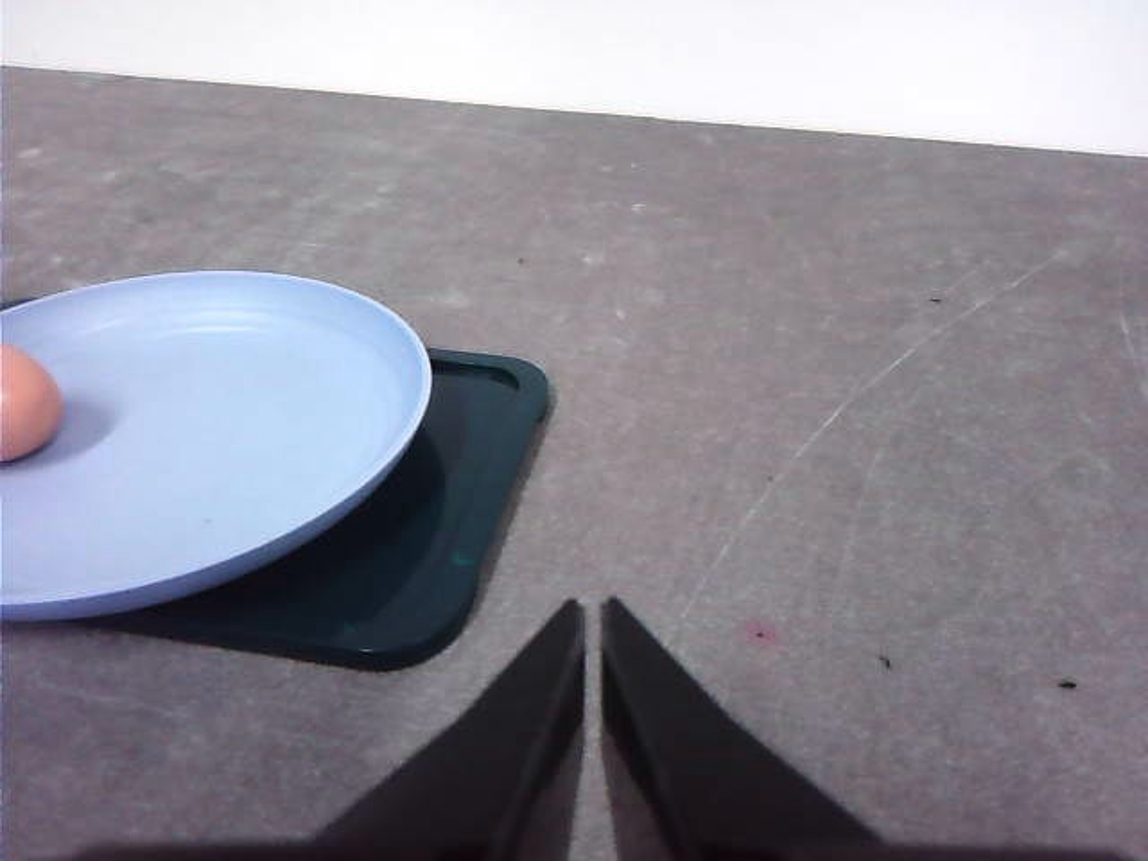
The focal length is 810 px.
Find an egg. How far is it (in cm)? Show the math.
Pixel: (29, 393)
Endpoints: (31, 357), (31, 451)
Size in pixels = 451 - 357 = 94 px
Physical size ≈ 3.3 cm
Distance = focal length * physical size / size in pixels = 810 * 3.3 / 94 = 28.4 cm
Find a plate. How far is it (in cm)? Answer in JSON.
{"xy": [241, 404], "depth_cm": 32.4}
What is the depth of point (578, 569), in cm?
27.2
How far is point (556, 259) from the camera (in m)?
0.460
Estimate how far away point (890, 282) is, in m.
0.450
